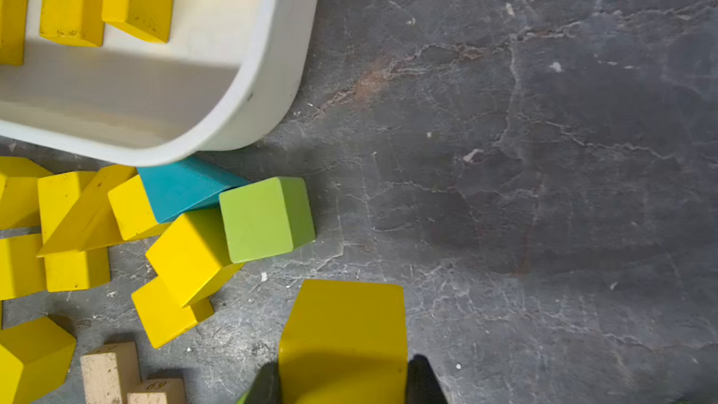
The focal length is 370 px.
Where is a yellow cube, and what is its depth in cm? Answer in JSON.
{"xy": [26, 354], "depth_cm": 19.4}
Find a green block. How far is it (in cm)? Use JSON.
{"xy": [265, 209], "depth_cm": 15.3}
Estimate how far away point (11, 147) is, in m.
0.23
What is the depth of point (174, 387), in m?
0.19
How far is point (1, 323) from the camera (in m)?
0.23
